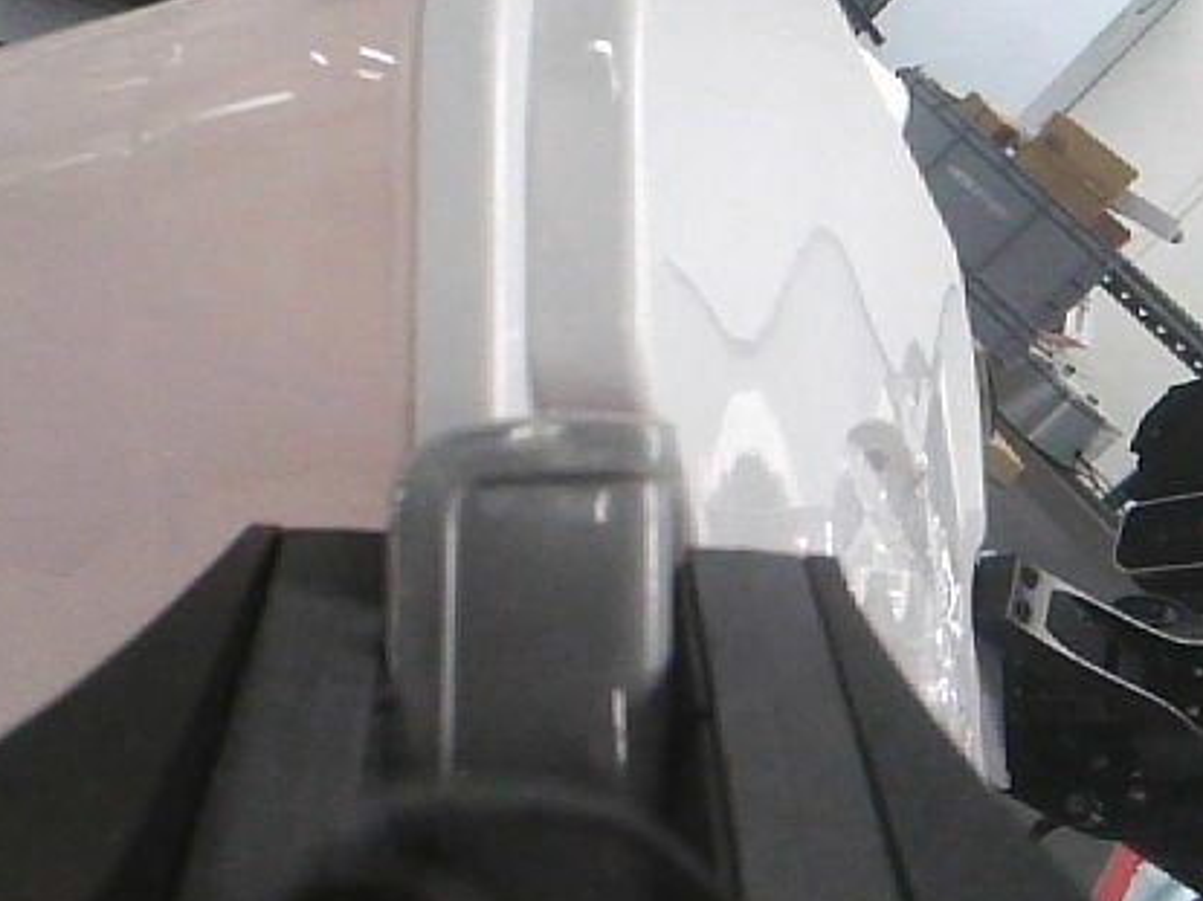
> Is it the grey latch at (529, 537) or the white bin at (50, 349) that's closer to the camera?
the grey latch
